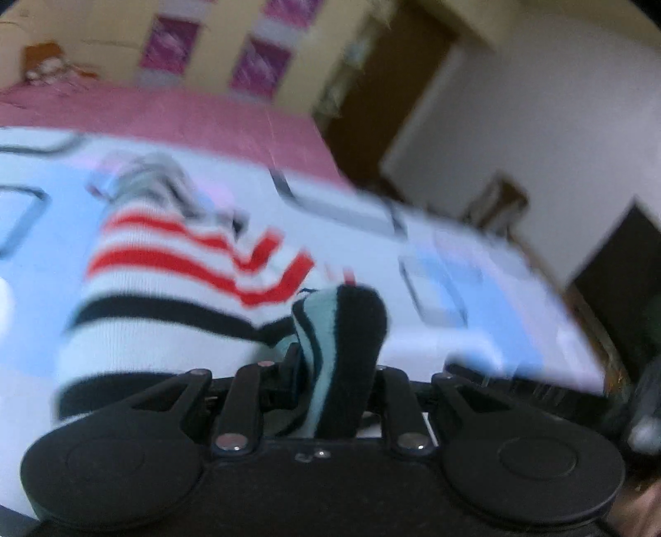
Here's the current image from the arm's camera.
(1) Do you see a brown door anywhere?
Solution: Yes
(2) The point at (491, 200) is how far from the camera?
Solution: 2.05m
(3) what is distance of the point at (494, 160) to the camera
Solution: 2.06m
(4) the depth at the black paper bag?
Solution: Black paper bag not visible
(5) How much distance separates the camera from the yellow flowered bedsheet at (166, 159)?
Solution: Can't see any yellow flowered bedsheet
